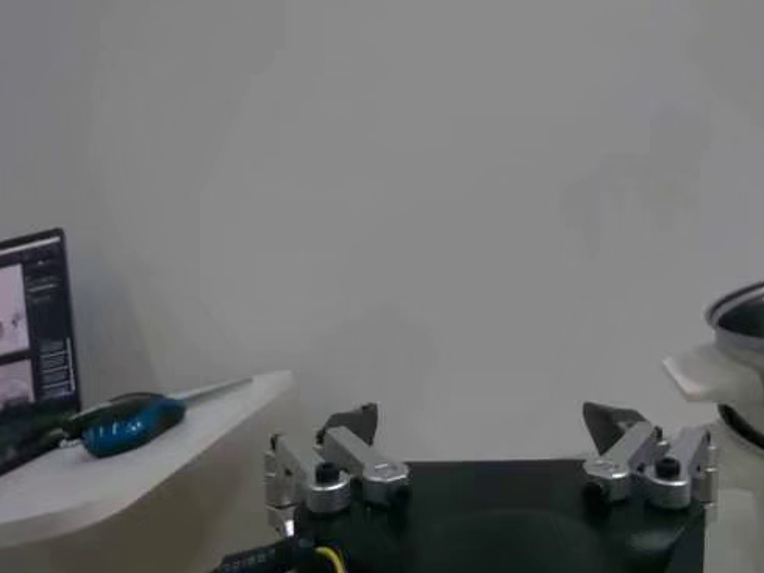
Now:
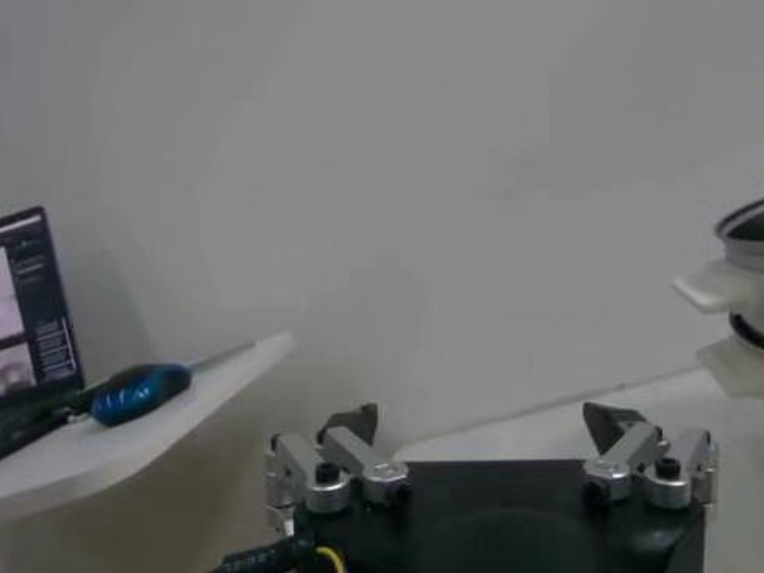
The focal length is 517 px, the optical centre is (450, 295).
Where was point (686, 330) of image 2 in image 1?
[682, 399]
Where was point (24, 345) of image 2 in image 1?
[27, 362]
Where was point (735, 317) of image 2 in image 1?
[722, 406]
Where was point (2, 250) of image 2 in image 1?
[18, 267]
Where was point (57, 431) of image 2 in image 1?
[48, 455]
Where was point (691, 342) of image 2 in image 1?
[686, 412]
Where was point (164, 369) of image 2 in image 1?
[159, 403]
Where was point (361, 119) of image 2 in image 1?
[376, 168]
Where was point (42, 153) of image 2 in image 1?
[69, 176]
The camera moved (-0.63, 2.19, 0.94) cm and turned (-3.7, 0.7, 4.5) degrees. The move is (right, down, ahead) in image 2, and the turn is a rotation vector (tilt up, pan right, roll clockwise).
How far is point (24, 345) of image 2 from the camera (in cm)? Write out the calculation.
Match in image 1: (27, 362)
Lens distortion: small
With the camera's turn undone = (27, 362) rotated by (3.7, -0.7, -4.5) degrees = (25, 362)
Parallax in y = 362 - 345 = 17 px
Pixels from centre = 362 - 295 = 67 px
Depth = (focal length * move down - pixels from centre * move ahead) / parallax = (517 * 2.19 - 67 * 0.94) / 17 = (1132.23 - 62.98) / 17 = 1069.25 / 17 = 62.9 cm
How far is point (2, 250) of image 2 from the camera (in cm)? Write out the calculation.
Match in image 1: (18, 267)
Lens distortion: small
With the camera's turn undone = (18, 267) rotated by (3.7, -0.7, -4.5) degrees = (3, 268)
Parallax in y = 268 - 250 = 18 px
Pixels from centre = 268 - 295 = -27 px
Depth = (focal length * move down - pixels from centre * move ahead) / parallax = (517 * 2.19 - (-27) * 0.94) / 18 = (1132.23 - (-25.38)) / 18 = 1157.61 / 18 = 64.3 cm
